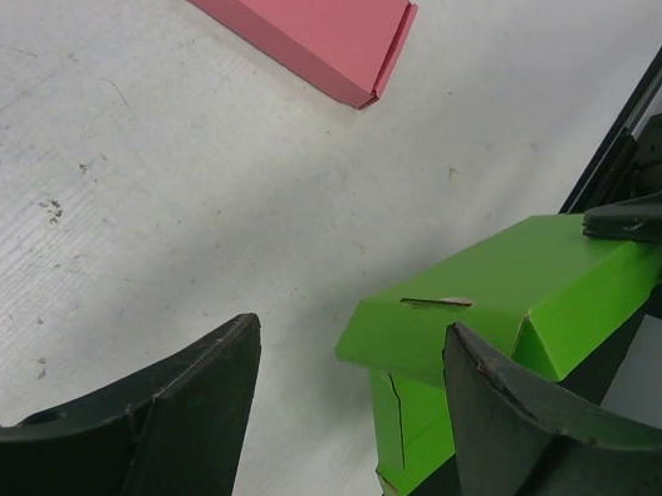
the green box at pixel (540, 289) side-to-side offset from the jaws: right 2.5 inches
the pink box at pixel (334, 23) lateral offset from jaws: left 0.7 inches
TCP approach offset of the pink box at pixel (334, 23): 9.1 inches
